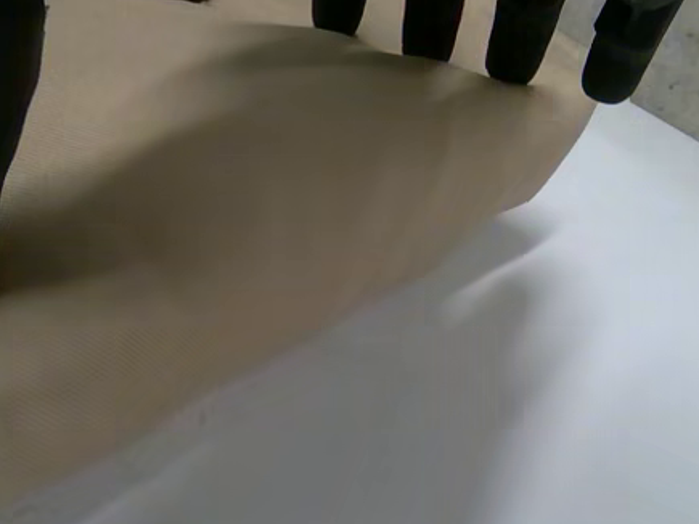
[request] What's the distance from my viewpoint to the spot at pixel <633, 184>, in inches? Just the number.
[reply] 13.9
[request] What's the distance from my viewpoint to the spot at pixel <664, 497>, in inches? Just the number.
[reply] 6.1
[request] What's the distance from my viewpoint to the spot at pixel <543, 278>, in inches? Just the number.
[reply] 8.7
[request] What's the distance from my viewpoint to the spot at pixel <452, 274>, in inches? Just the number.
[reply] 7.9
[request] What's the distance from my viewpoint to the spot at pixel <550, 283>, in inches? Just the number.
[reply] 8.7
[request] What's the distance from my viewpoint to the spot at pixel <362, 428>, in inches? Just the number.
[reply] 5.3
